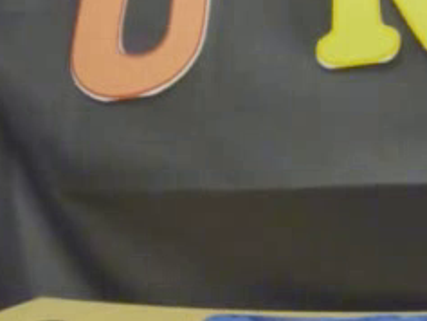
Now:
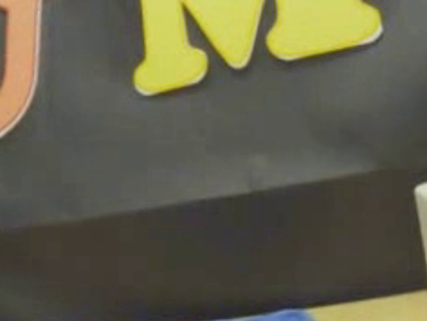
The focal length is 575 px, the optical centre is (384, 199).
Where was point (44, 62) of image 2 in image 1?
[214, 21]
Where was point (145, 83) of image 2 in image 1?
[328, 56]
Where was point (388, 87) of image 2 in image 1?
out of view
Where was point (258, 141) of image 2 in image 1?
out of view
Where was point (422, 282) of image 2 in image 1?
out of view
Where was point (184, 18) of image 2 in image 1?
out of view
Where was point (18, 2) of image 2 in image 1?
out of view
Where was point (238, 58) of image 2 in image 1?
out of view
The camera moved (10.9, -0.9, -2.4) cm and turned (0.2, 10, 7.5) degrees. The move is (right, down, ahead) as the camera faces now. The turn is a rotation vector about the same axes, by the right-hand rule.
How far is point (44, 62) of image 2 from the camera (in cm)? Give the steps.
Same point in image 1: (214, 21)
Lens distortion: too large to triangulate
Depth by eye ≈ 77.7 cm
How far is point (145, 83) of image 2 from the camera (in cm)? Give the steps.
Same point in image 1: (328, 56)
Lens distortion: too large to triangulate
Depth by eye ≈ 76.0 cm
